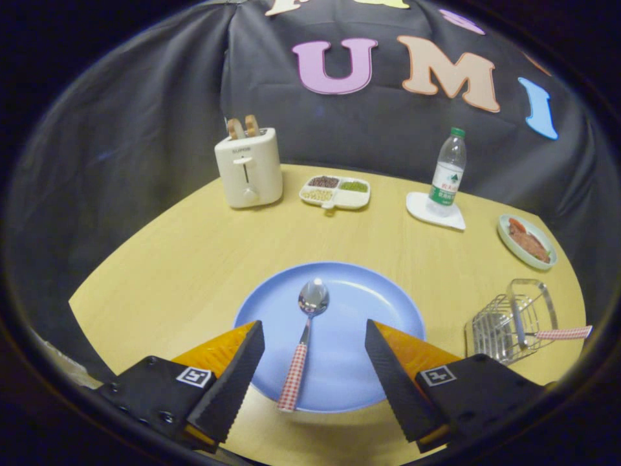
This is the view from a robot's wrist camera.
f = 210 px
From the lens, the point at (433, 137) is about 54.2 cm away.
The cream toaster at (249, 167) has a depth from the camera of 39.9 cm.
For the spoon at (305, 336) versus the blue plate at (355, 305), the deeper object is the blue plate.
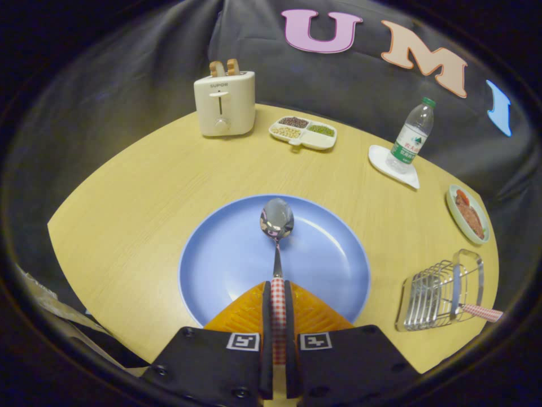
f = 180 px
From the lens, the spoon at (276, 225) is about 19.2 cm away.
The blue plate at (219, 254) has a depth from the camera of 20.8 cm.
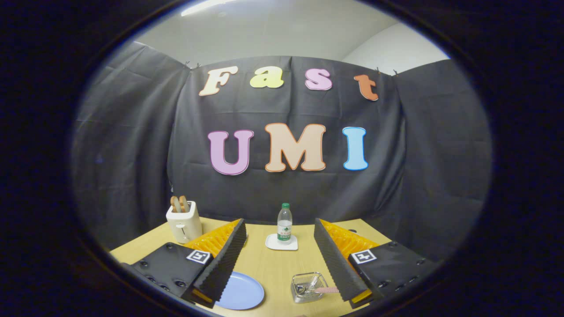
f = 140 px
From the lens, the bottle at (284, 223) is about 53.0 cm away.
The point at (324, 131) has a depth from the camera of 82.7 cm.
